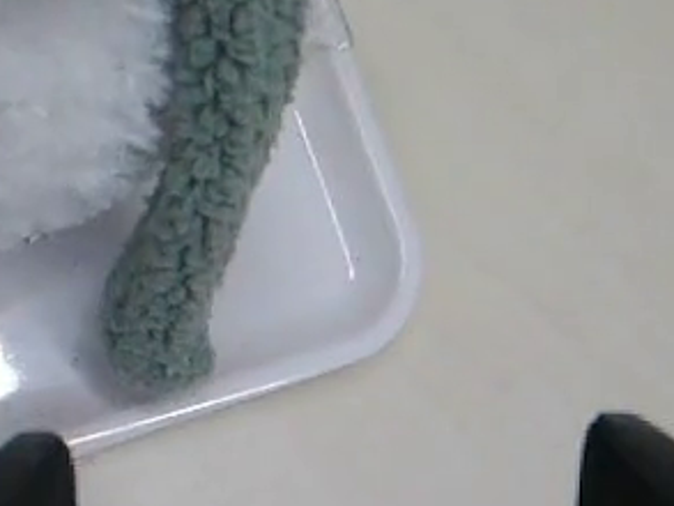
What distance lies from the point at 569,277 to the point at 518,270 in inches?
0.70

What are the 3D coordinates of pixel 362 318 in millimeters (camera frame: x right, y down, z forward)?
(7, 19, 336)

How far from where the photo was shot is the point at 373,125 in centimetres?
35.4

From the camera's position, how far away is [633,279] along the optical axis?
0.37 m

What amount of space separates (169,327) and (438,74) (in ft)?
0.47

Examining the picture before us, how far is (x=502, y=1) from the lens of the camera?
38.1 centimetres

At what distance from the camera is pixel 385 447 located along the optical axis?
330mm

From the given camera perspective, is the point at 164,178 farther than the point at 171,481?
No

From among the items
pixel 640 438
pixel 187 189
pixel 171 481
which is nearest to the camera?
pixel 640 438

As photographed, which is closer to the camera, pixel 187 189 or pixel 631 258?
pixel 187 189

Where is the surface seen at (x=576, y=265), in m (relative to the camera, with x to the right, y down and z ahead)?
(0.076, 0.004, 0.366)

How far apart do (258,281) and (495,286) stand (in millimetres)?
76

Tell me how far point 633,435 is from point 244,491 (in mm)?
214

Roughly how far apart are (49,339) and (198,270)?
0.234 ft

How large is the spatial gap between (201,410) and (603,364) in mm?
131

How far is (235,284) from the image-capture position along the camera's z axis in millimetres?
329

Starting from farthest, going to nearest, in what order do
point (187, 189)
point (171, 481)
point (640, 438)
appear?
point (171, 481) > point (187, 189) > point (640, 438)

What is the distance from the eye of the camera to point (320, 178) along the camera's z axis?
1.131 ft

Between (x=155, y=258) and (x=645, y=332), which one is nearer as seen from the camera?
(x=155, y=258)

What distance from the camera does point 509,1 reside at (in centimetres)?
38.2

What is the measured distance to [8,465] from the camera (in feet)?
0.34

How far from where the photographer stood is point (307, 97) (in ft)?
1.15

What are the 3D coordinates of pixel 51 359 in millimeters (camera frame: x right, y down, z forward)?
(-77, 29, 302)
